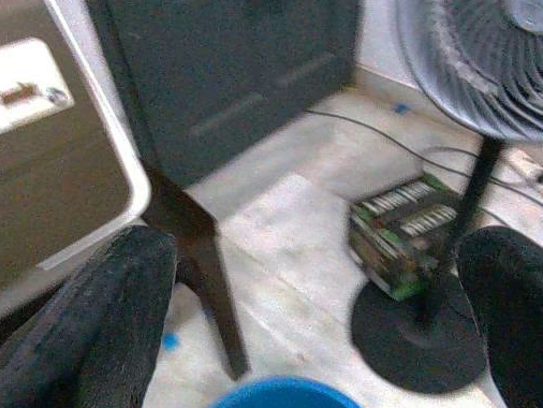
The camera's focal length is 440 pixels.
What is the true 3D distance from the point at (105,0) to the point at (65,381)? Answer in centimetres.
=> 91.4 cm
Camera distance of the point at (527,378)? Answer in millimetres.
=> 74 mm
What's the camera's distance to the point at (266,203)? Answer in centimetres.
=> 113.4 cm
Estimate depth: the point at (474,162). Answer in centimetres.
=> 57.3 cm
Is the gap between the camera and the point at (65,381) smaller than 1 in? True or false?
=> false
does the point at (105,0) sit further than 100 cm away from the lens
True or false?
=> false
